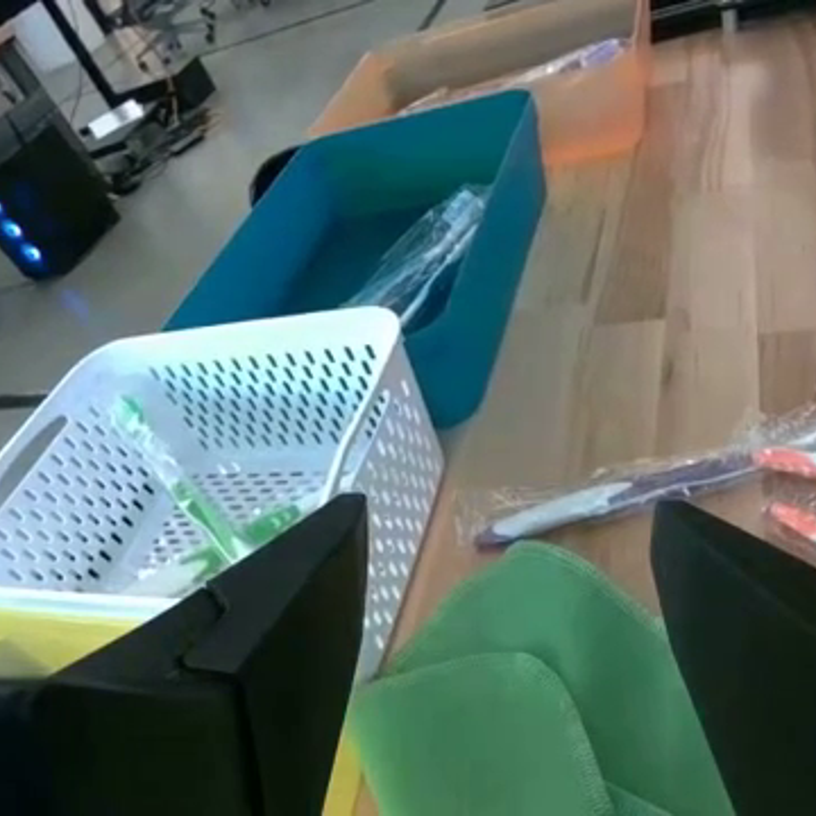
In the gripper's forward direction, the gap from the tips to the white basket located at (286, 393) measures 10.0 inches.
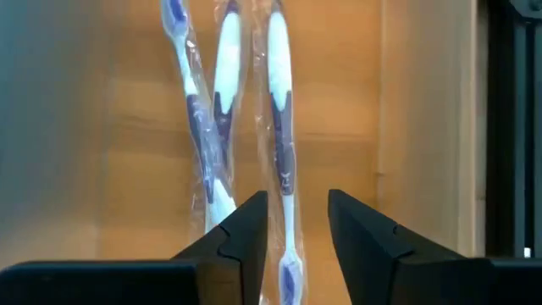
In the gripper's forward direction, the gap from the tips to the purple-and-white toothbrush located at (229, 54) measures 3.1 inches.
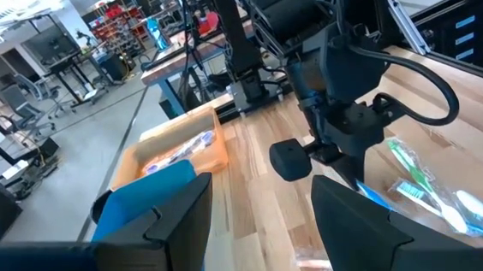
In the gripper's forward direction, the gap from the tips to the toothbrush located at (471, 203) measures 6.8 inches.
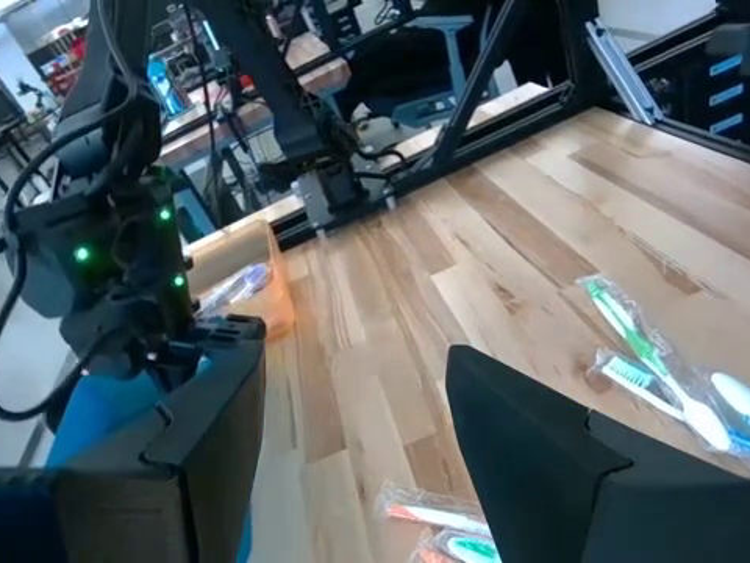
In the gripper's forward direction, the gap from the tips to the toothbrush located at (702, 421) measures 6.4 inches.
